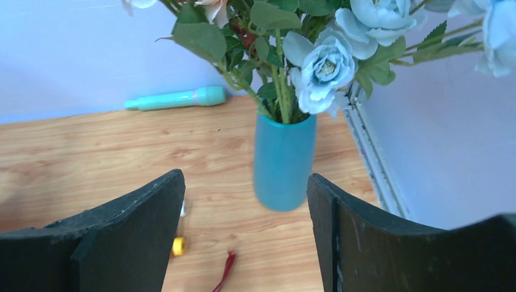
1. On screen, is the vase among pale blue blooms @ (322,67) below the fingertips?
no
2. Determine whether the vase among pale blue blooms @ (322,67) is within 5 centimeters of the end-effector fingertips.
no
